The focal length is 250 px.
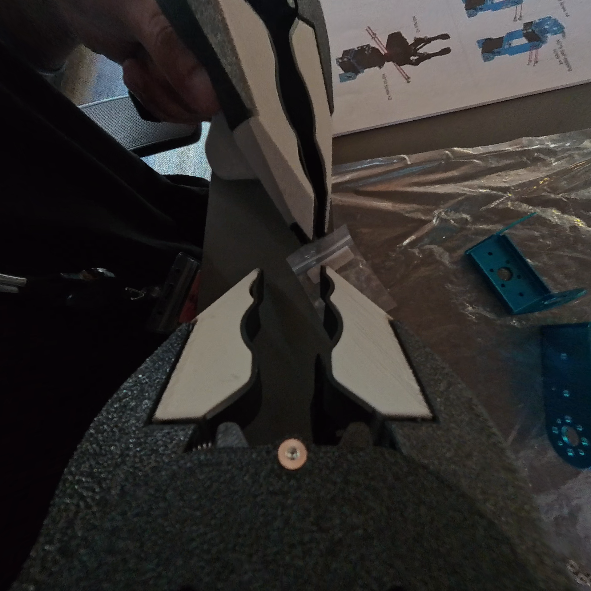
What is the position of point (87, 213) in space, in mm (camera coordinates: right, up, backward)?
(-122, 48, -146)

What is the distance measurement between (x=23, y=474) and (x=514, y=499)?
0.187 meters

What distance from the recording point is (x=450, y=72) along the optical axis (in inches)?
6.63

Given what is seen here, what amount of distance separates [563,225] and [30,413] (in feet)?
0.976

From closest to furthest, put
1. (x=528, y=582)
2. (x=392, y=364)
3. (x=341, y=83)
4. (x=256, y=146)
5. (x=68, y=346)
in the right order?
(x=528, y=582)
(x=392, y=364)
(x=256, y=146)
(x=68, y=346)
(x=341, y=83)

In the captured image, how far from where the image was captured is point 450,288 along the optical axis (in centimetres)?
14.4

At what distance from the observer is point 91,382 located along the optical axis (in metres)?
0.142

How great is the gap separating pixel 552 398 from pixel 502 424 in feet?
0.088

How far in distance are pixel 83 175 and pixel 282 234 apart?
12.1 cm

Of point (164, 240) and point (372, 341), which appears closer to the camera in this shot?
point (372, 341)

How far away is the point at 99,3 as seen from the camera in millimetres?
114

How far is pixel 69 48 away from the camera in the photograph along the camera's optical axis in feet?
0.549

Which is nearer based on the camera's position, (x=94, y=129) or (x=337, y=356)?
(x=337, y=356)

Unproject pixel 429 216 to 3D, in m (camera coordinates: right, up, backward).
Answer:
(0.083, 0.049, -0.153)

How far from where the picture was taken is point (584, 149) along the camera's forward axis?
0.148 m

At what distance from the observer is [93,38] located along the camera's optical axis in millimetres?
138

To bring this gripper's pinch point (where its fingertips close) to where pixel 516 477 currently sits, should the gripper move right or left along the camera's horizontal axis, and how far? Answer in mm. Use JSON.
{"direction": "right", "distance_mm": 47}

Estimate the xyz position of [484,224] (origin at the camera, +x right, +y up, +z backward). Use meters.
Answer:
(0.113, 0.043, -0.148)

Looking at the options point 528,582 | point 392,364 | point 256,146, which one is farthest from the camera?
point 256,146

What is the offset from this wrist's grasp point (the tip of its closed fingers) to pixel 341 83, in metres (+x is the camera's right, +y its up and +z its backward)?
(0.034, 0.137, -0.026)

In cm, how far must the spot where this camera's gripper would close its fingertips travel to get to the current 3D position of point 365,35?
18.6

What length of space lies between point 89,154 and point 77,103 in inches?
66.59

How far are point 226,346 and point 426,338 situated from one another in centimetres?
11.4

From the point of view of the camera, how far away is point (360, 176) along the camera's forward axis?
0.163 meters

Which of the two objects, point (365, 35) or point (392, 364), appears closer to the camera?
point (392, 364)

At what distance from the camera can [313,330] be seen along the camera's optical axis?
15.0cm

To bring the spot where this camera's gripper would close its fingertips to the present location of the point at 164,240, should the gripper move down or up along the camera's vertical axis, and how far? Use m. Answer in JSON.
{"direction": "up", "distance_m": 0.028}
